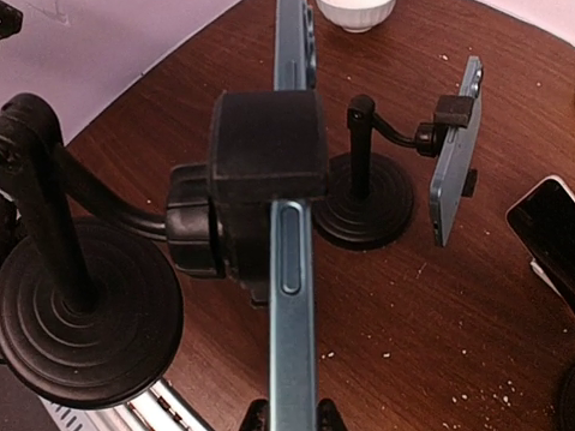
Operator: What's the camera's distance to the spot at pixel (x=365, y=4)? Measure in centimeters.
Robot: 54.2
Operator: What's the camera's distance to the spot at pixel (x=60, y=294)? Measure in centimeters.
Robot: 17.5
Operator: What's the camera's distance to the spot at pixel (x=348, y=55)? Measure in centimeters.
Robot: 53.2
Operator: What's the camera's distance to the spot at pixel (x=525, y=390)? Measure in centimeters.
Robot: 30.7
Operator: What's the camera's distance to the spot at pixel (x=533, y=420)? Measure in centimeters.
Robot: 29.2
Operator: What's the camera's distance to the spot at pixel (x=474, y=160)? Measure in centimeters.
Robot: 42.6
